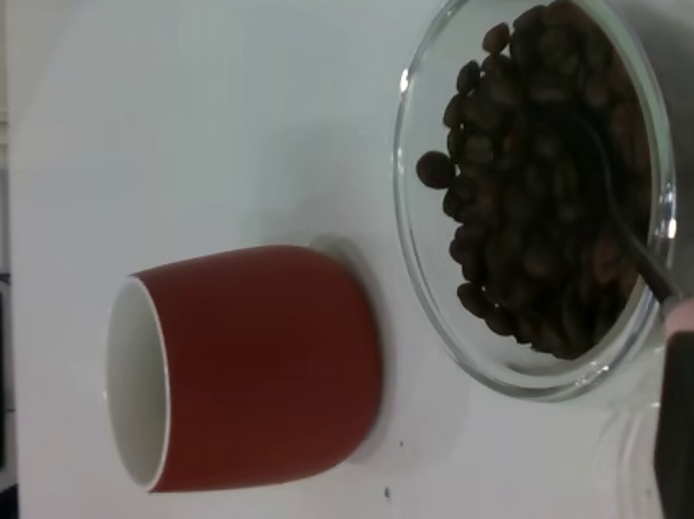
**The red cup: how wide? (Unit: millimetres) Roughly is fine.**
110mm

